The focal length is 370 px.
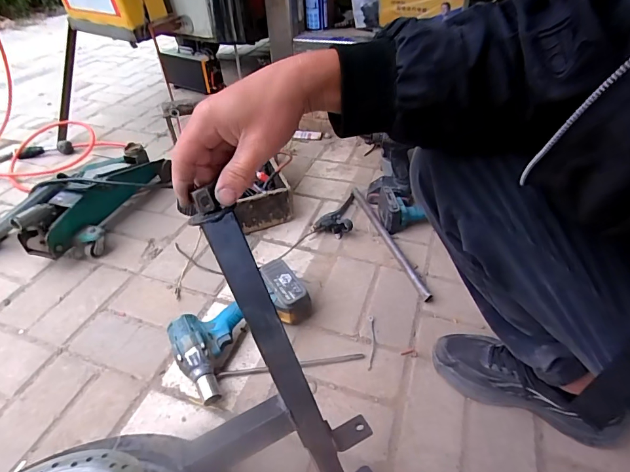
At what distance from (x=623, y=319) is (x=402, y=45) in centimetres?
30.6

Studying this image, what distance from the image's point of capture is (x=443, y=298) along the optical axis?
0.727m

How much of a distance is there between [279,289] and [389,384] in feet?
0.794

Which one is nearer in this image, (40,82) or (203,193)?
(203,193)

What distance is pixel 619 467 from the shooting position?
1.619 ft

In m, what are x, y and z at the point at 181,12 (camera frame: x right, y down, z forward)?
(-0.384, -0.642, 1.064)

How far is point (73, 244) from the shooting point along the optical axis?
82.4 cm

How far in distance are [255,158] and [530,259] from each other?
27.4cm

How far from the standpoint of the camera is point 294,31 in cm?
114.6

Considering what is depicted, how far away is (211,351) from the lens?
0.615 m

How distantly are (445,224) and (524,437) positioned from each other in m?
0.375

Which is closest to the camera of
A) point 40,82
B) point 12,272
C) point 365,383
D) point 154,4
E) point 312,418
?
point 312,418

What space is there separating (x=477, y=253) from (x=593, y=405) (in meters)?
0.190

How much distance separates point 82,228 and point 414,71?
2.677ft

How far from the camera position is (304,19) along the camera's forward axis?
3.635 feet

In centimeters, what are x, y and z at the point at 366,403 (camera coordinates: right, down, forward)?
(8.0, 26.1, 58.0)

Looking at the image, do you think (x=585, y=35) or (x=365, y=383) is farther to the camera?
(x=365, y=383)

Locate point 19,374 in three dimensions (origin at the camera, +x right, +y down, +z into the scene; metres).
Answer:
(-0.502, 0.236, 0.632)

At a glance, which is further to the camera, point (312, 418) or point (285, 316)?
point (285, 316)

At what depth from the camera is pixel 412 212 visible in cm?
86.1

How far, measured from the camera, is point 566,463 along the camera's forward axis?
0.507 metres

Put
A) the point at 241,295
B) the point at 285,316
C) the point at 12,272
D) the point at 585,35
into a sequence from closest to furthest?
the point at 585,35 → the point at 241,295 → the point at 285,316 → the point at 12,272

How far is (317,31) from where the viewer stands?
1111 millimetres
